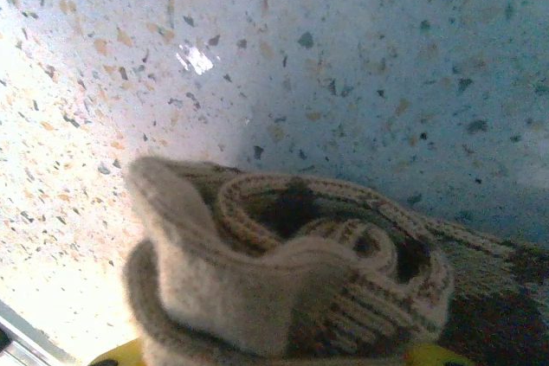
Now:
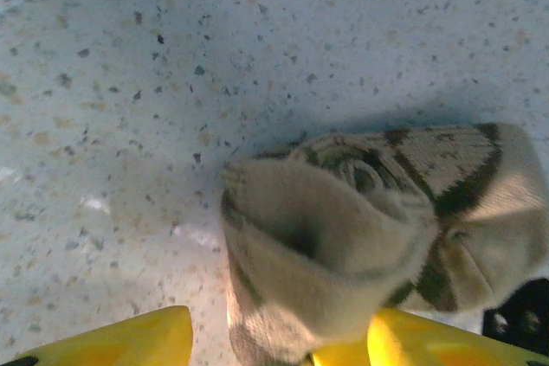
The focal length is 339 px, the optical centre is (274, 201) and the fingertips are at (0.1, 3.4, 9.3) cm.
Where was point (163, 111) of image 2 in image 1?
[238, 75]
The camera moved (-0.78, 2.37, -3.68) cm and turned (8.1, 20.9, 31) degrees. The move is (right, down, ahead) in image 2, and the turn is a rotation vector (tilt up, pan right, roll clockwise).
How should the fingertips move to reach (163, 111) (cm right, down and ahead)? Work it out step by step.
In image 1: (238, 75)
Lens distortion: small
Corrected for the turn = (238, 75) rotated by (-8.1, -20.9, -31) degrees = (55, 186)
Parallax in x = 55 - 163 = -108 px
Pixels from centre = 55 - 274 = -219 px
Depth = (focal length · move right - pixels from centre · move ahead) / parallax = (339 · (-0.78) - (-219) · (-3.68)) / (-108) = (-264.42 - 805.92) / (-108) = -1070.34 / (-108) = 9.9 cm
Right of the camera = (x - centre x) · depth / focal length = (163 - 274) · 9.9 / 339 = -3.2 cm
Down from the camera = (y - centre y) · depth / focal length = (111 - 201) · 9.9 / 339 = -2.6 cm
From the fingertips = (right, down, depth) - fingertips = (-3.2, -2.6, 9.9) - (0.1, 3.4, 9.3) = (-3.3, -6.0, 0.6) cm
Between the fingers? no
